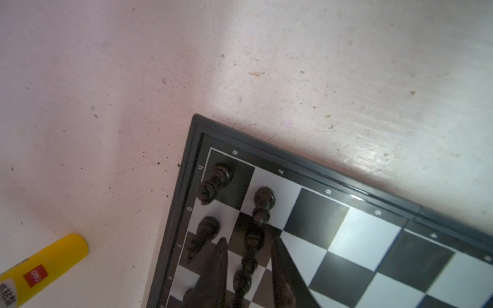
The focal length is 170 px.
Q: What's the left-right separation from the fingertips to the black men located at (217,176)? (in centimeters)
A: To be in line with the black men located at (217,176), the fingertips should slide 1.6 centimeters left.
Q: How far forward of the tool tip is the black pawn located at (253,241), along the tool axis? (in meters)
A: The black pawn located at (253,241) lies ahead of the gripper tips, along the gripper axis, by 0.007 meters.
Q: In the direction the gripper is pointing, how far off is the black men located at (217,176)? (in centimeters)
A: To be level with the black men located at (217,176), the gripper must still advance 1.9 centimeters.
